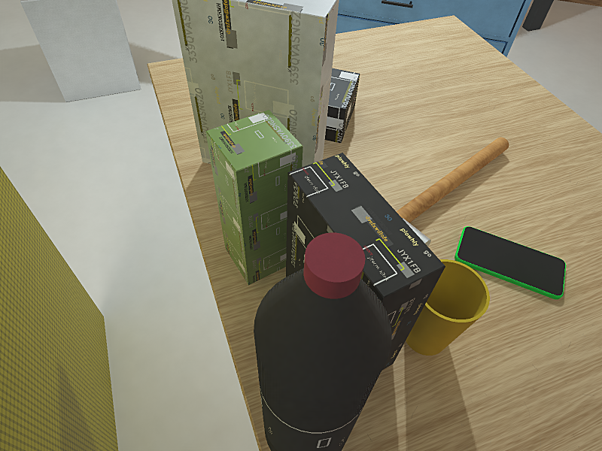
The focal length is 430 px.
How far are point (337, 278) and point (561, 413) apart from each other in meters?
0.420

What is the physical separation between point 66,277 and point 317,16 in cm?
106.0

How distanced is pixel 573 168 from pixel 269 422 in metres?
0.665

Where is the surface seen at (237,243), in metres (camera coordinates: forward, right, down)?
(0.517, -0.076, 0.022)

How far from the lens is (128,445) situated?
124.5 centimetres

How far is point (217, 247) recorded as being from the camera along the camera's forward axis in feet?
1.952

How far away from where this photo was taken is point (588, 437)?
457 millimetres

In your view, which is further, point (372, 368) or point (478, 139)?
point (478, 139)

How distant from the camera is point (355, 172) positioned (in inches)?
15.85

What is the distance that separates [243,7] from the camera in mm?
481

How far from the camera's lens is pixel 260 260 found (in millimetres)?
532

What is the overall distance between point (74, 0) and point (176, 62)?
4.741ft

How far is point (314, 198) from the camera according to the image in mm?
380

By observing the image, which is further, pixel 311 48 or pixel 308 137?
pixel 308 137

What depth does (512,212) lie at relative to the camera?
2.156ft

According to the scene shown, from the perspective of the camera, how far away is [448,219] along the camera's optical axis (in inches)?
25.31

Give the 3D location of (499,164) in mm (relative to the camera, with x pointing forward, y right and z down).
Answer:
(725, 335, -104)

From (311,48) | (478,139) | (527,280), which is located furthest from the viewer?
(478,139)

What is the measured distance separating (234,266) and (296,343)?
350 millimetres

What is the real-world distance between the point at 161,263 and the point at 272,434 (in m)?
1.365

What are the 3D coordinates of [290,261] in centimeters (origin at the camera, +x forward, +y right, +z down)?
(50.1, -1.3, 4.3)

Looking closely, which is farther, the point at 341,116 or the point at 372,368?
the point at 341,116

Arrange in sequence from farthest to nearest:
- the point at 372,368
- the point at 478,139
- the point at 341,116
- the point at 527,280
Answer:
1. the point at 478,139
2. the point at 341,116
3. the point at 527,280
4. the point at 372,368
